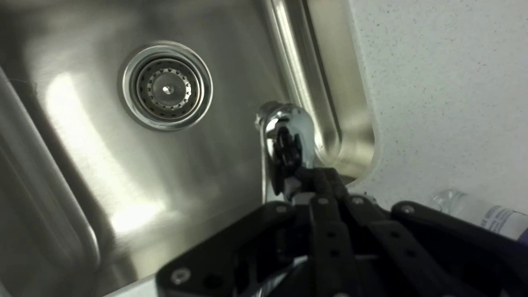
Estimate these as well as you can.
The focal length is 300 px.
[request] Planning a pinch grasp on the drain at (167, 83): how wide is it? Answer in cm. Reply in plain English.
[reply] The width across the drain at (167, 83) works out to 11.5 cm.
